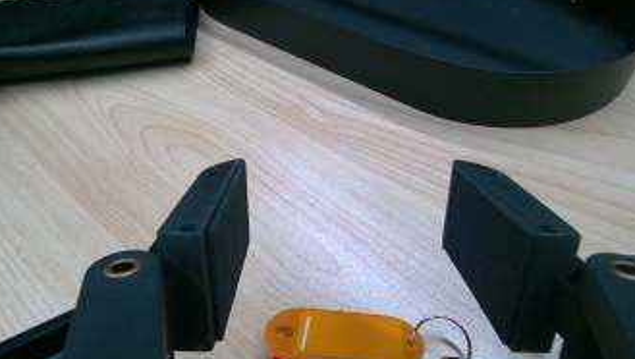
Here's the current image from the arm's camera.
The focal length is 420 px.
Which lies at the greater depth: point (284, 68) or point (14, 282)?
point (284, 68)
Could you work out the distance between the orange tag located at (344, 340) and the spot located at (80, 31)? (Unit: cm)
23.1 cm
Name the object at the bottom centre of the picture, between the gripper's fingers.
an orange key tag
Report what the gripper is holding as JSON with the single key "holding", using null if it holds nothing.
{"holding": null}
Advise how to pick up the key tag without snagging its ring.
grip the flat plastic body
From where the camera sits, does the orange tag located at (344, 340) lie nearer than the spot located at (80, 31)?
yes
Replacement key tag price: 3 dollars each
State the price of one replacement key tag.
3 dollars
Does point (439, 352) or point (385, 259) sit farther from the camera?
point (385, 259)
